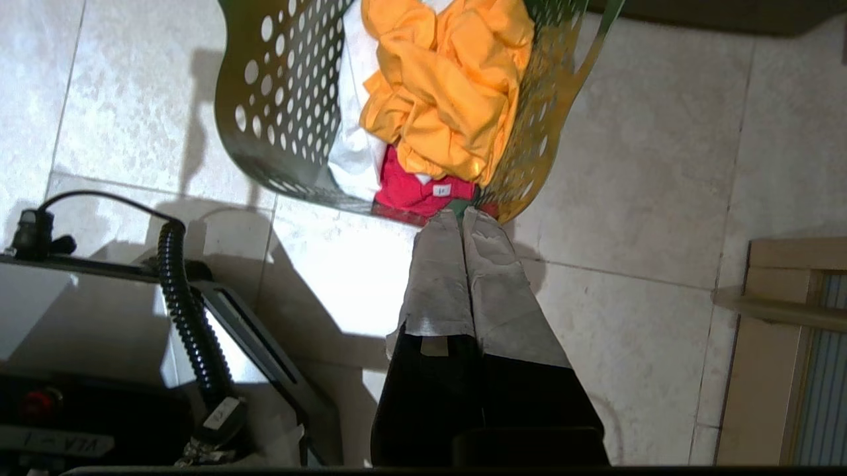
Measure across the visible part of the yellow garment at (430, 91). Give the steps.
Physical span ≈ 18.2 cm
Edge pixels: (368, 90), (517, 93)
Apparent span = √((517 − 368)² + (93 − 90)²) = 149 px
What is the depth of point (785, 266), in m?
0.582
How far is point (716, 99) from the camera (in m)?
0.650
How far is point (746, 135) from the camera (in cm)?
64.9
